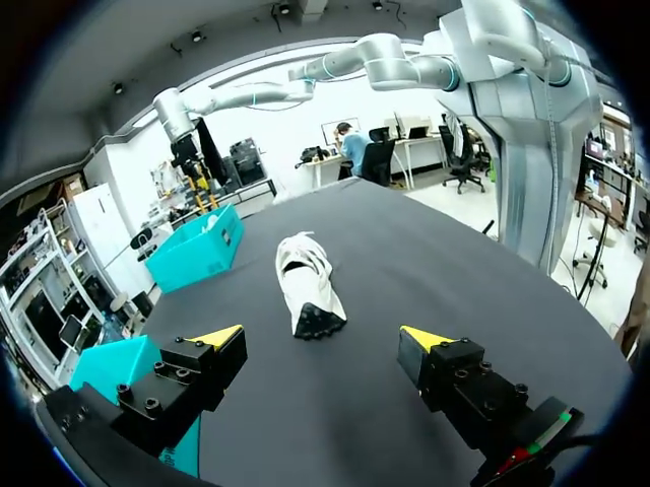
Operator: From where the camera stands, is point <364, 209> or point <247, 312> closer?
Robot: point <247, 312>
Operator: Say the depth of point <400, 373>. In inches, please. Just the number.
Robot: 9.0
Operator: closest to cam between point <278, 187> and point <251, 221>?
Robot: point <251, 221>
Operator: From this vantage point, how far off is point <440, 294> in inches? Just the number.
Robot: 12.6
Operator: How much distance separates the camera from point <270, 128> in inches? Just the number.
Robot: 109.6
